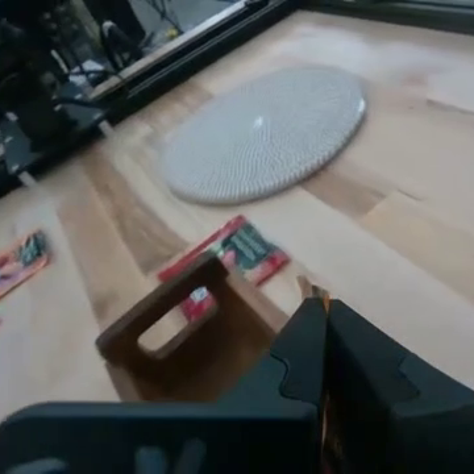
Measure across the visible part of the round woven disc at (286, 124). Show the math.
Real size: about 19.0 cm
Endpoints: (168, 184), (362, 87)
Size in the image = sqrt((362 - 168)^2 + (184 - 87)^2) = 217 px
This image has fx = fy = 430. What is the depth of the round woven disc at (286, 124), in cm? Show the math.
Depth = focal length * real size / size in the image = 430 * 19.0 / 217 = 37.6 cm
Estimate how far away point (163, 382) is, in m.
0.219
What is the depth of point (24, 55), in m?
0.444
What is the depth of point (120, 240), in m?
0.355
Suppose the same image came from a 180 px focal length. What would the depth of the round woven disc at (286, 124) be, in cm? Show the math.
Depth = focal length * real size / size in the image = 180 * 19.0 / 217 = 15.8 cm
